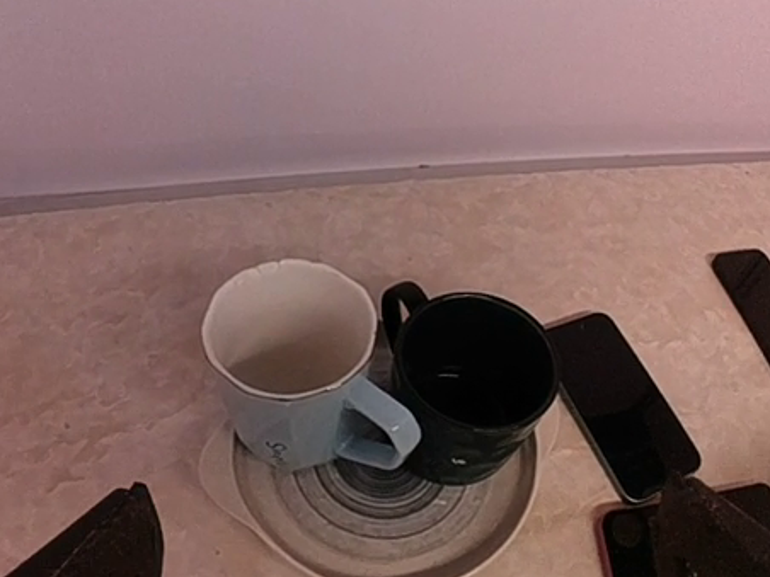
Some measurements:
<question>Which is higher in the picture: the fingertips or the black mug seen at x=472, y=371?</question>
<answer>The black mug seen at x=472, y=371</answer>
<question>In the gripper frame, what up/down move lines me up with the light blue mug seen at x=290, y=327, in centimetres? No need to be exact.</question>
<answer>Down by 10 cm</answer>
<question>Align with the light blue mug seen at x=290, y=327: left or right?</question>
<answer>Left</answer>
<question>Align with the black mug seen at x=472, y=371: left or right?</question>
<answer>Right</answer>
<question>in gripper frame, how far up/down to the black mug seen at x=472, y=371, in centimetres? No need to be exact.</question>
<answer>Down by 15 cm</answer>
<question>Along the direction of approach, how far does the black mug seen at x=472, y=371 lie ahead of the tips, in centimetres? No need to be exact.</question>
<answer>22 cm</answer>
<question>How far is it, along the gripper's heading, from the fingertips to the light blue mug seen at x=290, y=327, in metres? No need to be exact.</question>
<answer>0.20 m</answer>
